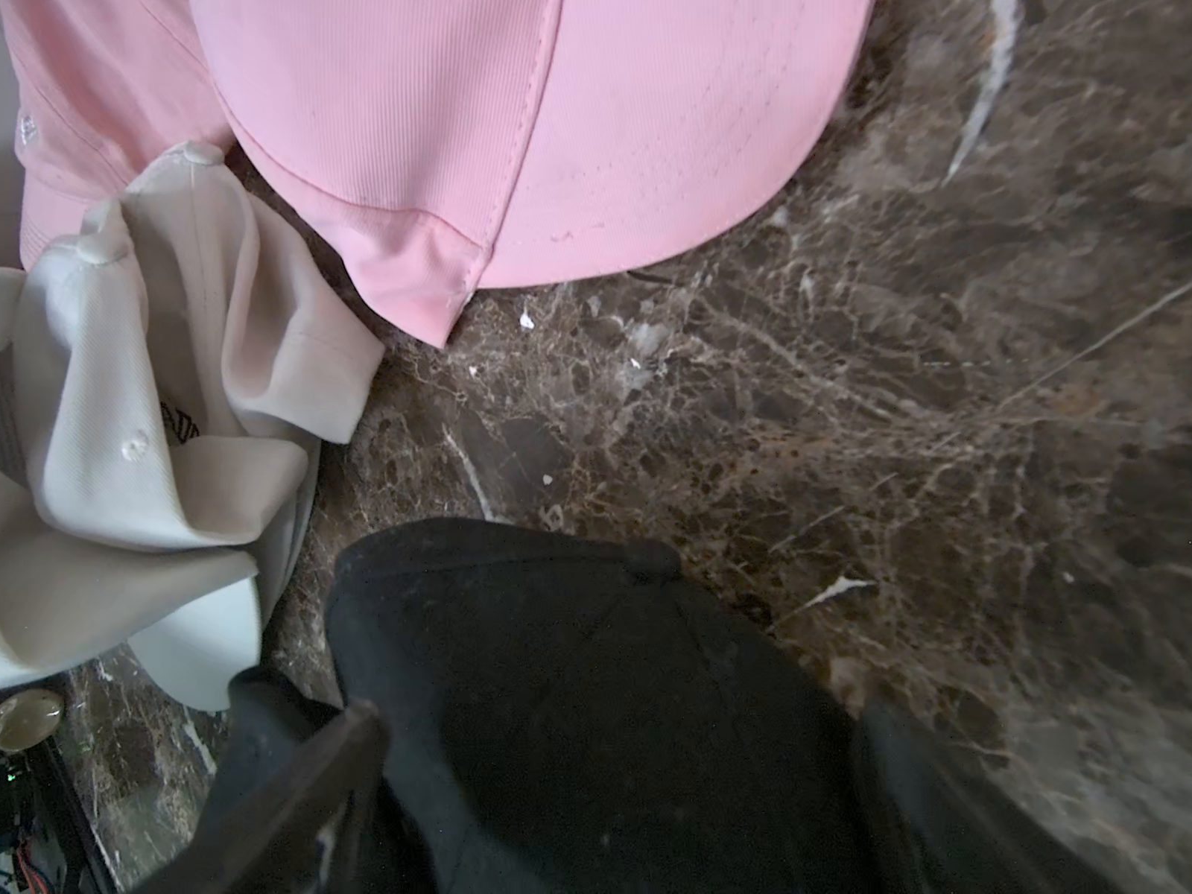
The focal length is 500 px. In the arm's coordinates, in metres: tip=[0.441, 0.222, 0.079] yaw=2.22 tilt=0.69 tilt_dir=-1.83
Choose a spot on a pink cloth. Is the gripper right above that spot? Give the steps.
Pink cloth: at (492, 144)
Going straight down, the gripper lands at: (722, 633)
Gap right in the picture: about -0.061 m
Gap up in the picture: about 0.140 m
Picture right, in the arm's axes = (cos(yaw), sin(yaw)) = (cos(2.22), sin(2.22)) = (-0.605, 0.797)
Picture up, in the arm's axes = (-sin(yaw), cos(yaw)) = (-0.797, -0.605)
Move = gap right * picture right + gap up * picture up = -0.061 * (-0.605, 0.797) + 0.140 * (-0.797, -0.605) = (-0.075, -0.133) m
New position = tip + move = (0.441, 0.222) + (-0.075, -0.133) = (0.366, 0.089) m
Length of the move = sqrt((-0.075)^2 + (-0.133)^2) = 0.153 m
Lined up (within 0.02 m)? 0.153 >= 0.02, so no
